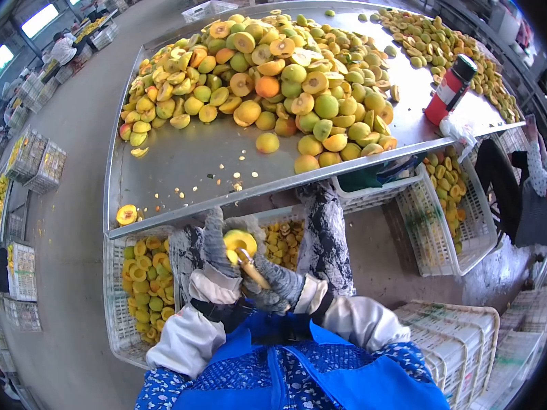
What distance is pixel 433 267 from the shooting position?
0.658 m

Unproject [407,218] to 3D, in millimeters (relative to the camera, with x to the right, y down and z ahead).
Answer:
(590, 60, 789)

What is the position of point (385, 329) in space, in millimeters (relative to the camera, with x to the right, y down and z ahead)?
(183, 200, 259)

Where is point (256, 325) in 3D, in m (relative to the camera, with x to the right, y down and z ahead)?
(-0.029, 0.233, 0.357)

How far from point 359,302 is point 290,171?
0.327 m

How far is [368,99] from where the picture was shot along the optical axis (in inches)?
19.08

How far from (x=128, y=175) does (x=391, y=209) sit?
3.423 ft

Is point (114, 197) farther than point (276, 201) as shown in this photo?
No

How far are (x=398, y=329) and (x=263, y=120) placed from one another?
0.548 meters

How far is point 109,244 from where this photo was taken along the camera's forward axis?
618 millimetres

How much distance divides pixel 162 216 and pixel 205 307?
235 mm

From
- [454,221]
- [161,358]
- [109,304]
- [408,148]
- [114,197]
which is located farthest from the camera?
[454,221]

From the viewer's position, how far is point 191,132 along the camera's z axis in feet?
1.858

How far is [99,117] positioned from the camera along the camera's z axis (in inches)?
40.40

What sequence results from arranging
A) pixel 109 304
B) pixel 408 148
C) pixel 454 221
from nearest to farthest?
pixel 408 148, pixel 109 304, pixel 454 221

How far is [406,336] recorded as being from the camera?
255 mm

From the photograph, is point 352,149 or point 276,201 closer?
point 352,149

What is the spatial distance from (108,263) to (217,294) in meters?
0.618

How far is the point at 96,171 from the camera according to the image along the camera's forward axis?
1015 millimetres

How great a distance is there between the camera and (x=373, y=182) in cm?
59.7

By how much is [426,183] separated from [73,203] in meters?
1.933

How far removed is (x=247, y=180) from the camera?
0.495m

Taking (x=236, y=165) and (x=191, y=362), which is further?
(x=236, y=165)
